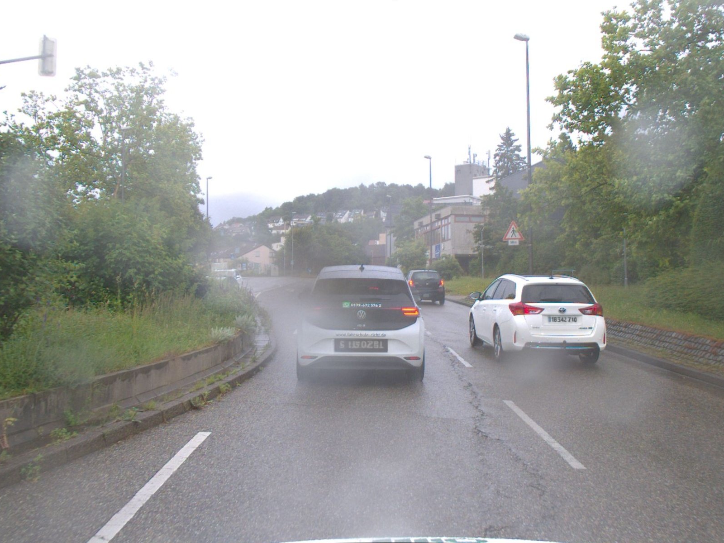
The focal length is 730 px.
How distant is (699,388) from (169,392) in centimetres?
687

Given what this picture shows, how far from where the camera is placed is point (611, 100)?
2123cm

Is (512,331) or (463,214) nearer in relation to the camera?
(512,331)

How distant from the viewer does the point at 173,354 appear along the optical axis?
345 inches

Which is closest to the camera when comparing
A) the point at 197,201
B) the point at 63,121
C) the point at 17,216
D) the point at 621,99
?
the point at 17,216

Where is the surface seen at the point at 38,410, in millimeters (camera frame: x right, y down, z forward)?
(-2651, 1083, 6113)

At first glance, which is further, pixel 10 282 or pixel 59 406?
pixel 10 282

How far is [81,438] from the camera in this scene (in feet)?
20.2

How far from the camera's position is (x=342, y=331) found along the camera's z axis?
29.9 ft

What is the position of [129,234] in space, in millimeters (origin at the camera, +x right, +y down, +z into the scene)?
(-3902, -600, 12434)

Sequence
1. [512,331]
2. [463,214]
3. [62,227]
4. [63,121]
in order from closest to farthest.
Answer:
[62,227] → [512,331] → [63,121] → [463,214]

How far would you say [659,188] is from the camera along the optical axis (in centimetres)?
2015

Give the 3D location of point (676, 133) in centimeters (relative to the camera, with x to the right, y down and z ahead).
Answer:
(1051, -438, 2395)

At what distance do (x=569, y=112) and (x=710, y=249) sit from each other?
7601 millimetres

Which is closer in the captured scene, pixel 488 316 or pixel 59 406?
pixel 59 406

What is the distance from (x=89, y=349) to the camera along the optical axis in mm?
8047

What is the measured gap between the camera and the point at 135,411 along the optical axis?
7360 millimetres

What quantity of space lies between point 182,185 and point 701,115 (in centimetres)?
4515

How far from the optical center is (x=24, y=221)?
270 inches

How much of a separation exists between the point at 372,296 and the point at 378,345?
0.59 metres

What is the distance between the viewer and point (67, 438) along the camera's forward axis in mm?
6024

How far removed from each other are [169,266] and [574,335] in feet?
22.7

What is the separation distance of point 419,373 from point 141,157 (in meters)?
45.4
